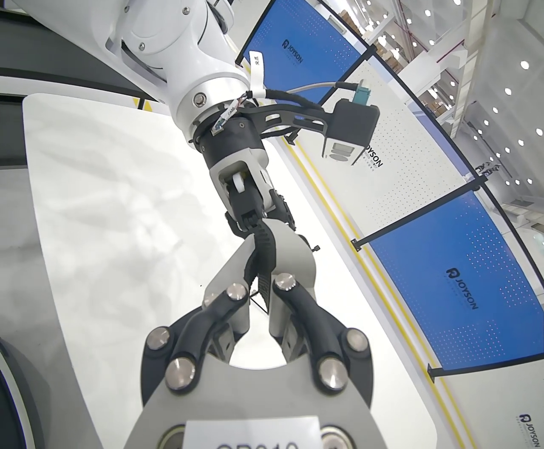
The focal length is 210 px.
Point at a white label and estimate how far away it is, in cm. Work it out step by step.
Pixel: (301, 432)
Edges: (185, 432), (320, 432)
Apparent size = 320 - 185 = 135 px
Physical size ≈ 3.2 cm
Distance from the camera = focal length × physical size / apparent size = 210 × 3.2 / 135 = 5.0 cm
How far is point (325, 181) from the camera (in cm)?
202.8
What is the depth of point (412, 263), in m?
1.839
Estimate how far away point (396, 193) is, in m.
1.691
